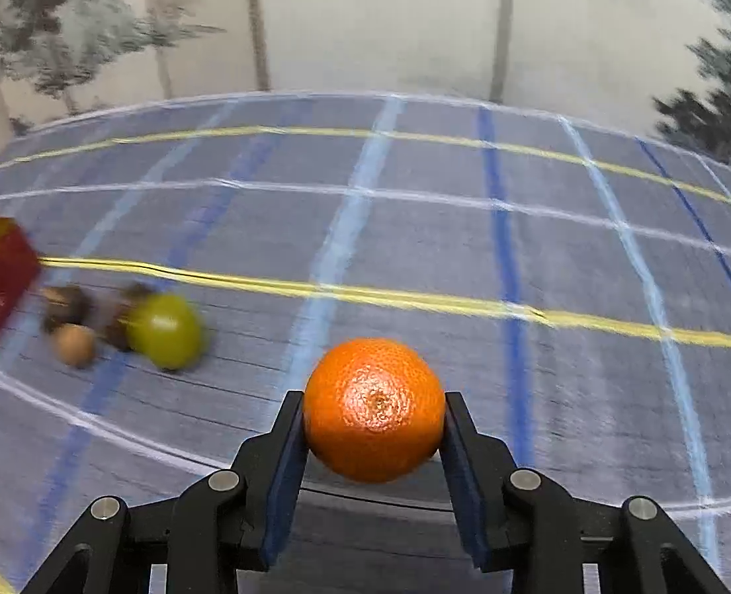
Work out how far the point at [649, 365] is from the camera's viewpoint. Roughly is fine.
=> ~7 inches
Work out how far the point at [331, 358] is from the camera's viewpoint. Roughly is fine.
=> ~4 inches
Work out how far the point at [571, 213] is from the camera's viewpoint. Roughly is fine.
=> ~11 inches
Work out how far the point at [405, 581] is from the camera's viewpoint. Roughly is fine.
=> ~5 inches
